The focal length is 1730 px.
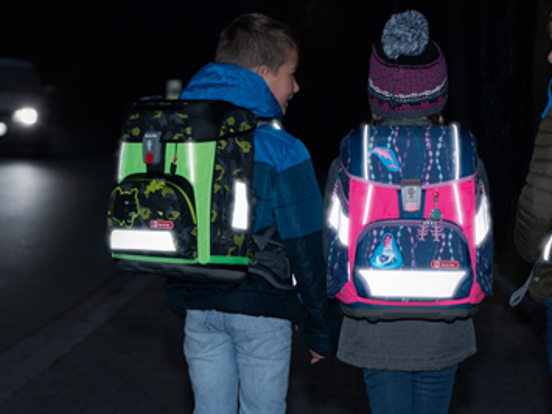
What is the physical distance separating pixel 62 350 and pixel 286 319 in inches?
221

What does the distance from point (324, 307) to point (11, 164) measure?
925 inches

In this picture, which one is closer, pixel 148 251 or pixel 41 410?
pixel 148 251

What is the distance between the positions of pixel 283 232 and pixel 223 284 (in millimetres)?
232

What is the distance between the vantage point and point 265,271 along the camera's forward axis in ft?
16.2

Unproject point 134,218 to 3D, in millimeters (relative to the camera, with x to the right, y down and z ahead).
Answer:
(-400, 33, 4916)

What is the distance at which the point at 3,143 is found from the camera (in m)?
29.4

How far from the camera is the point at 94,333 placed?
11285 millimetres

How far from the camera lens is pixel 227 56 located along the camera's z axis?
5.08 meters

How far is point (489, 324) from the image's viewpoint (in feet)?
38.2

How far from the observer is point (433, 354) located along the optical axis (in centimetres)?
485

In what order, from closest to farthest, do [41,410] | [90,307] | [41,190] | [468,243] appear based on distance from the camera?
[468,243] → [41,410] → [90,307] → [41,190]

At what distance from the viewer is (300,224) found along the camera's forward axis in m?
4.90

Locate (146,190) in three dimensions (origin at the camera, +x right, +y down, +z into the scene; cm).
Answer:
(-36, -5, 490)

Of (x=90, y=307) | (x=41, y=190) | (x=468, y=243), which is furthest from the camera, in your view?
(x=41, y=190)

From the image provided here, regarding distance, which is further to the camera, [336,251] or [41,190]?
[41,190]

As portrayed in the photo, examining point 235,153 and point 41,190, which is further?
point 41,190

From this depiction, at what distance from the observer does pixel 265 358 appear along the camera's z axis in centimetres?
507

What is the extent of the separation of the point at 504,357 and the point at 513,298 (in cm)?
514

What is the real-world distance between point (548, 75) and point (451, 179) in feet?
47.5

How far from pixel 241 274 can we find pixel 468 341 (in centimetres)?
68

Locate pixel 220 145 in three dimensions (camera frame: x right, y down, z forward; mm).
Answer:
(-156, -172, 4865)

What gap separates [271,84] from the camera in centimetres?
509
